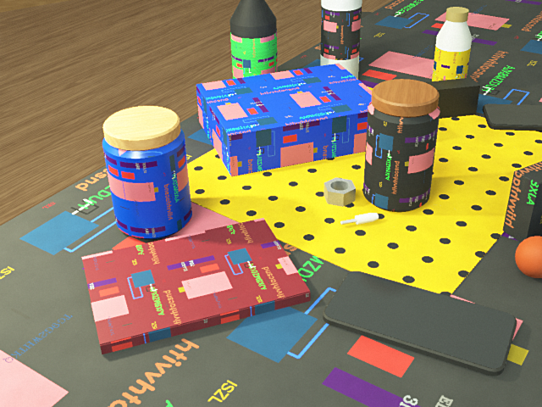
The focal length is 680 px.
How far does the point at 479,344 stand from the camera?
0.568 metres

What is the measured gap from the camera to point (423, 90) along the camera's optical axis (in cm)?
70.8

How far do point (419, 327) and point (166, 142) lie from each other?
0.971 ft

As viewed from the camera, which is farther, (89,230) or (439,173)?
(439,173)

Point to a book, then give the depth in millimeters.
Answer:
[190, 283], 637 millimeters

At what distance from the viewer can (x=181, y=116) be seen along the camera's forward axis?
2581 mm

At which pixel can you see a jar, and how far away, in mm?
[147,171], 669 mm

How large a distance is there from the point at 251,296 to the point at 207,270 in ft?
0.193

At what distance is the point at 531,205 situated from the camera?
67.1cm

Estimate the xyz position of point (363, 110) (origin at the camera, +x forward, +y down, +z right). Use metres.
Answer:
(0.841, -0.115, 0.115)

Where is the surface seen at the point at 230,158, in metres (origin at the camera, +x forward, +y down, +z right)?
(0.810, -0.053, -0.048)

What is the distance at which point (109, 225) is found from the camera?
74.4 centimetres

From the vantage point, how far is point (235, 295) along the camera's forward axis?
62.1cm

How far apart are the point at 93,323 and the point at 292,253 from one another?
8.16 inches

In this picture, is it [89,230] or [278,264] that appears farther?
[89,230]

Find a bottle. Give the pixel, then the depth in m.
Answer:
(452, 47), 0.952 m

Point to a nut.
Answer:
(340,192)

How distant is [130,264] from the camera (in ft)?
2.180

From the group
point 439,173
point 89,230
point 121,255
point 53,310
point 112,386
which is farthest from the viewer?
point 439,173

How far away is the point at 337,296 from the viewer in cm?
62.3

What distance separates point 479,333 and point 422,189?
0.202 m
